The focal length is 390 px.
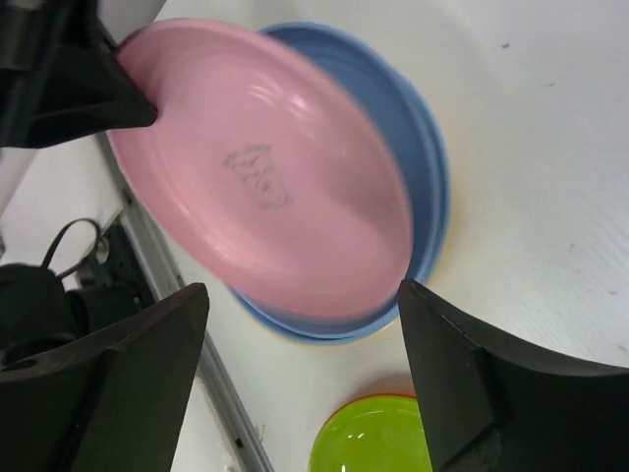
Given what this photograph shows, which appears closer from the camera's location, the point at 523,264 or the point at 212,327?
the point at 523,264

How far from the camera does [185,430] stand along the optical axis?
0.367 meters

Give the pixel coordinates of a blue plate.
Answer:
[423, 167]

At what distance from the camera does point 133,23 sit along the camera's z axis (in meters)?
0.468

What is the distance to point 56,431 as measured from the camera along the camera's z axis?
0.211ft

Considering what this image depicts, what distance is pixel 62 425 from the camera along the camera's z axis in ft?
0.216

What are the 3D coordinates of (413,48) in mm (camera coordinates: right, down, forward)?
(64, -126, 257)

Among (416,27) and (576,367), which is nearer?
(576,367)

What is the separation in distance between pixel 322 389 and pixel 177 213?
0.165 metres

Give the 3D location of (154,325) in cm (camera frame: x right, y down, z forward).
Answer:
(-4.3, 2.3, 10.2)

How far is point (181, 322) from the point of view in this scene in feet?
0.398

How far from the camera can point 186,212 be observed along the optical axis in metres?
0.260

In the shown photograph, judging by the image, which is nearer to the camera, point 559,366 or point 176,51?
point 559,366

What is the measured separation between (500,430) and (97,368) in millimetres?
77

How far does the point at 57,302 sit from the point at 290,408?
0.704 feet

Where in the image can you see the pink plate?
[265,167]

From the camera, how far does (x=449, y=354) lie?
0.308ft

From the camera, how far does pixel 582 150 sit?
0.674 feet

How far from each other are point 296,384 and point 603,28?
29.7cm
